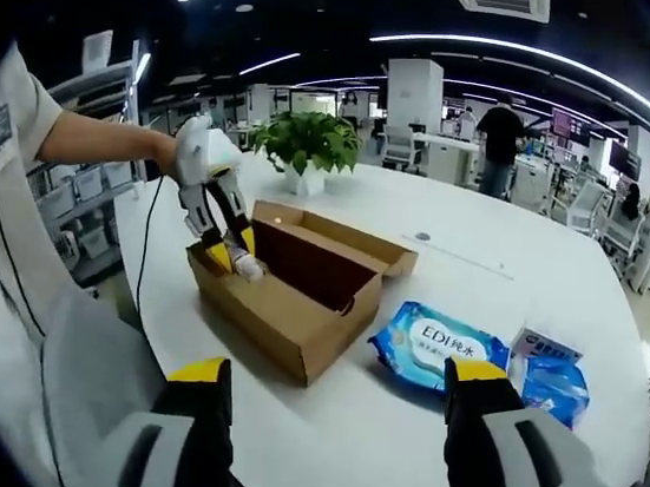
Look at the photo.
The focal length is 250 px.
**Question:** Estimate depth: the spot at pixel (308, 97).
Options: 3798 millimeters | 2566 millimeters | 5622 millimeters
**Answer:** 5622 millimeters

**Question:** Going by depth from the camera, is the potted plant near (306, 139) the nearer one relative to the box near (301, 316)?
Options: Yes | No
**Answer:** No

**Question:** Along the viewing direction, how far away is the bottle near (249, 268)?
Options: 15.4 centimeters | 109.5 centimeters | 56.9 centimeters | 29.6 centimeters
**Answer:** 29.6 centimeters

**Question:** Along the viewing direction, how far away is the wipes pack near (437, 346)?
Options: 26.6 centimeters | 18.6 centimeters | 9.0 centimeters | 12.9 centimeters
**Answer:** 26.6 centimeters

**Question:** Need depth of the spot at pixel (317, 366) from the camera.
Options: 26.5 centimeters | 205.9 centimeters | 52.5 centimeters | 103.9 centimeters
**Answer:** 26.5 centimeters

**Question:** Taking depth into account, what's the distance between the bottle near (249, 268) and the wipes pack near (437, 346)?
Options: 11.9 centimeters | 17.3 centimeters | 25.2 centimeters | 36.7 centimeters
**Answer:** 25.2 centimeters

